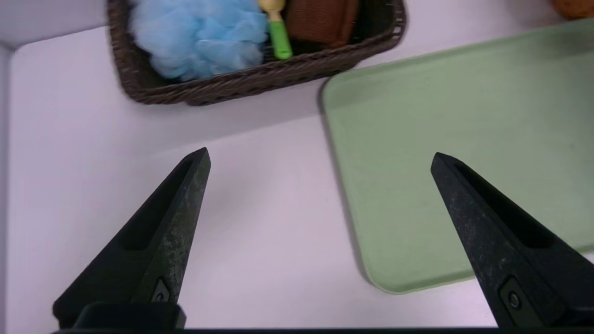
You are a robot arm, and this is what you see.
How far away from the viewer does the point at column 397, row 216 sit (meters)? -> The depth is 0.34 meters.
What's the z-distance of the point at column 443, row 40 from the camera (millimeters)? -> The camera is 391 millimeters from the point at column 443, row 40.
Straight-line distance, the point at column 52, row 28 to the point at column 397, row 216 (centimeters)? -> roughly 54 centimeters
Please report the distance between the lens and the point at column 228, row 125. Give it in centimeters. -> Looks like 39 centimeters.
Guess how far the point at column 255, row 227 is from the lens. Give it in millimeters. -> 354 millimeters.
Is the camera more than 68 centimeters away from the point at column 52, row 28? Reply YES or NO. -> NO
